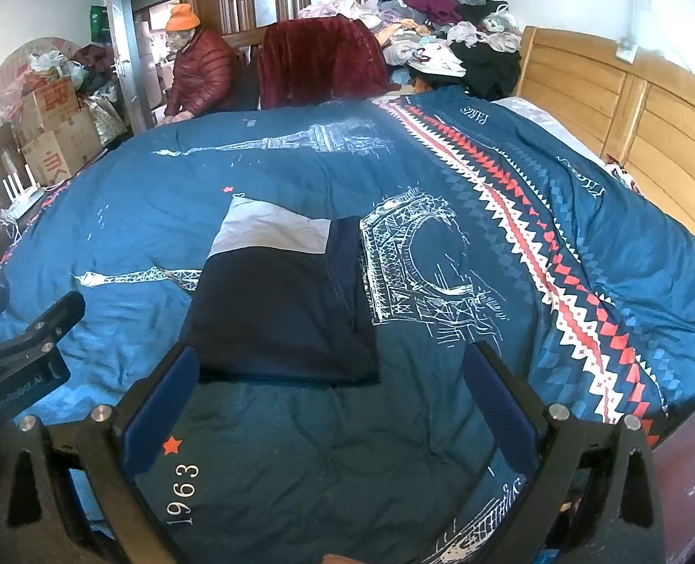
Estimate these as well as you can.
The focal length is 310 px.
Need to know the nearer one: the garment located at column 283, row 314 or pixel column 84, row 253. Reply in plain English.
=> The garment located at column 283, row 314, it seems.
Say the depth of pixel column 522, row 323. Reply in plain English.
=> Close to 38.2 centimetres.
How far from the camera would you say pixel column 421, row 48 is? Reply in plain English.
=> Pixel column 421, row 48 sits about 122.1 centimetres away.
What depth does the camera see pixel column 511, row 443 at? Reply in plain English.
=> Close to 7.4 centimetres.
